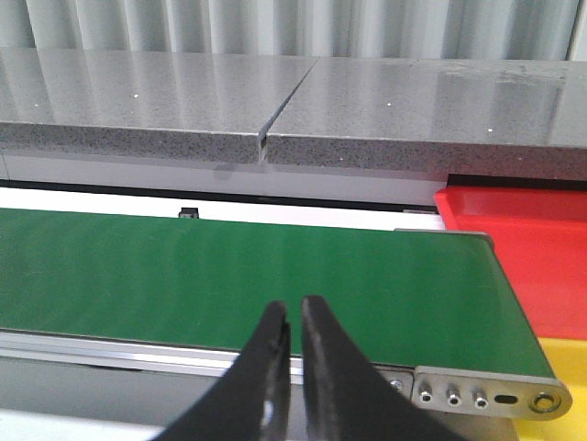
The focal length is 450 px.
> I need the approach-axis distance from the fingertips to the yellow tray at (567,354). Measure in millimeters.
Roughly 168 millimeters
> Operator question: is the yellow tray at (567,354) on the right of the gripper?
Yep
